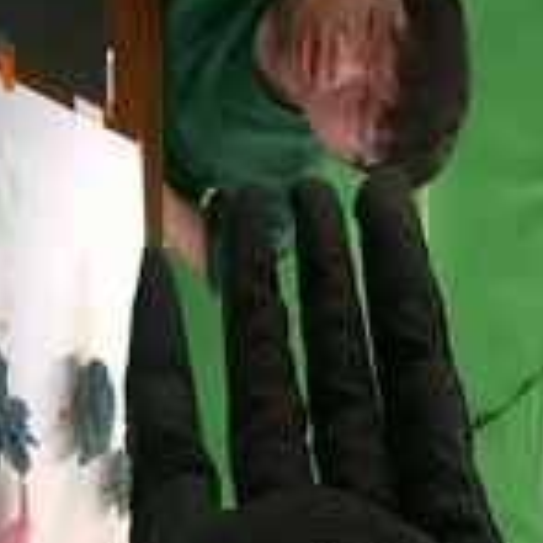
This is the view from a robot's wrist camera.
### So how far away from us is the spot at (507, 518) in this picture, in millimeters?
About 1455 millimeters.

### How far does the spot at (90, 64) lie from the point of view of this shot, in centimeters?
About 37.0 centimeters.

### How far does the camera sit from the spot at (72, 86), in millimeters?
About 342 millimeters.

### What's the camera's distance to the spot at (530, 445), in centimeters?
About 146.0 centimeters.

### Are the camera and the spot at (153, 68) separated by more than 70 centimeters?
No.

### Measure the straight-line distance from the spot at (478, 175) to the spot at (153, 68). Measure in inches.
About 54.5 inches.

